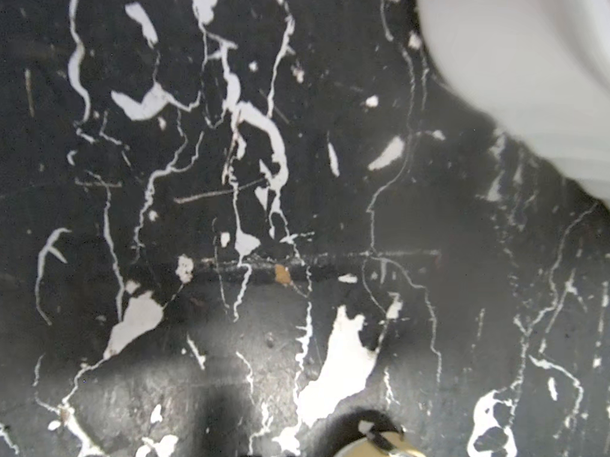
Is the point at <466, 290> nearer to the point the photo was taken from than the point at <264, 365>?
no
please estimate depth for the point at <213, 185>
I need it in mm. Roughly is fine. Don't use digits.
one hundred twenty-five millimetres
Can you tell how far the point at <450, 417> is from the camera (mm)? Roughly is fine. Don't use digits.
one hundred sixty-six millimetres
